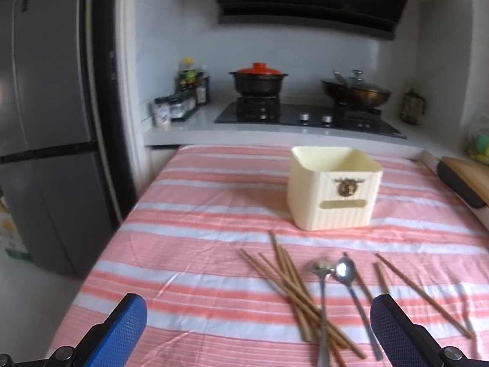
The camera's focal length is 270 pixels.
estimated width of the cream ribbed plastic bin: 176mm
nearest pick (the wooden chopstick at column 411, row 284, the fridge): the wooden chopstick
